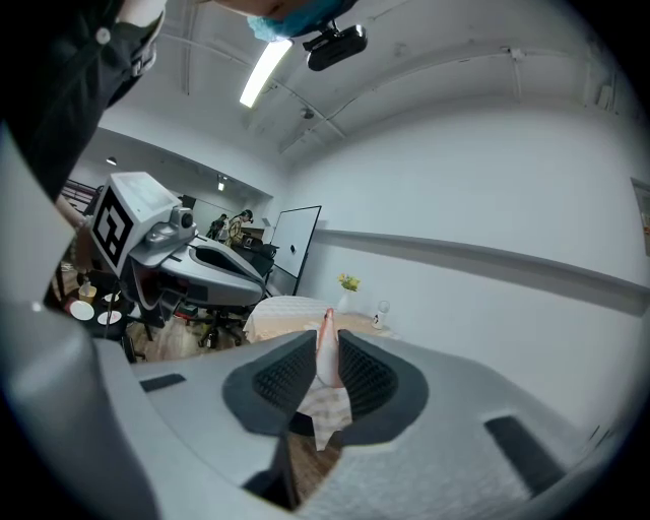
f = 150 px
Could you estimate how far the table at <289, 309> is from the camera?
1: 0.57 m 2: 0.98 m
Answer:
2: 0.98 m
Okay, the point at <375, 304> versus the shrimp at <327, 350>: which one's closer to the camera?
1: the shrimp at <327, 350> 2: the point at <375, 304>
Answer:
1: the shrimp at <327, 350>
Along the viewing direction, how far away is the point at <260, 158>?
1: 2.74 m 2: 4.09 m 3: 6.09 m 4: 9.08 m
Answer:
1: 2.74 m
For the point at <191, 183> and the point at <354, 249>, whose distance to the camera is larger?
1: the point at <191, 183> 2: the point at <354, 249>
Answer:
1: the point at <191, 183>
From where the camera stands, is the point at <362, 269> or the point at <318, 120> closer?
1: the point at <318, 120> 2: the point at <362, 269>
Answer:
2: the point at <362, 269>
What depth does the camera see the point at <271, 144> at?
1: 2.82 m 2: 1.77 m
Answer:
1: 2.82 m
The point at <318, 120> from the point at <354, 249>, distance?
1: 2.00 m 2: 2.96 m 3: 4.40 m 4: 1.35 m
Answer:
1: 2.00 m
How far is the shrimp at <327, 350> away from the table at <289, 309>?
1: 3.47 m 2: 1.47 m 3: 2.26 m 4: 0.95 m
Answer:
4: 0.95 m
